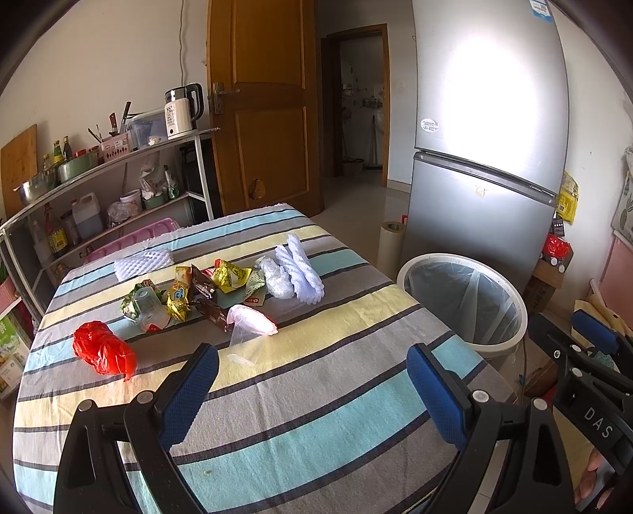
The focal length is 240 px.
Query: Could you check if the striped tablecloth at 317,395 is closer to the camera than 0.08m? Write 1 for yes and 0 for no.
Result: 0
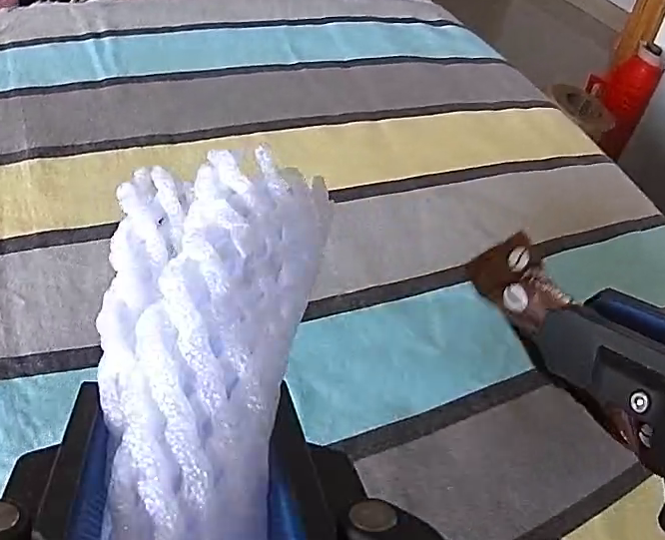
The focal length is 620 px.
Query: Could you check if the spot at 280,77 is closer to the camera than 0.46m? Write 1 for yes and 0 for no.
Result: 1
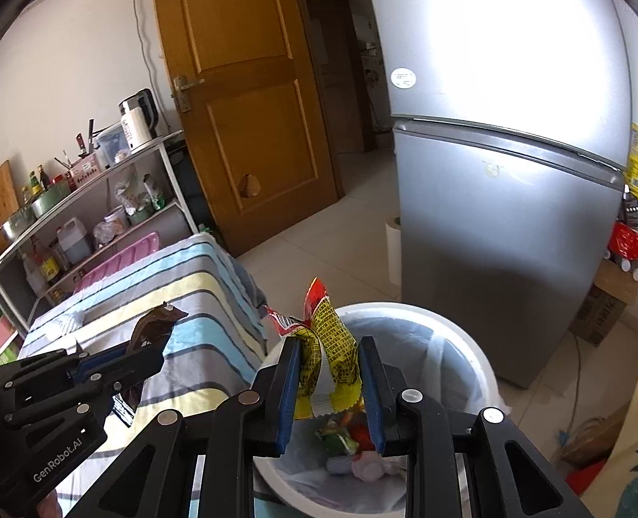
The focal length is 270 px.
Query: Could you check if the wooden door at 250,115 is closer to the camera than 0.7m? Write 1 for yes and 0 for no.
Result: 0
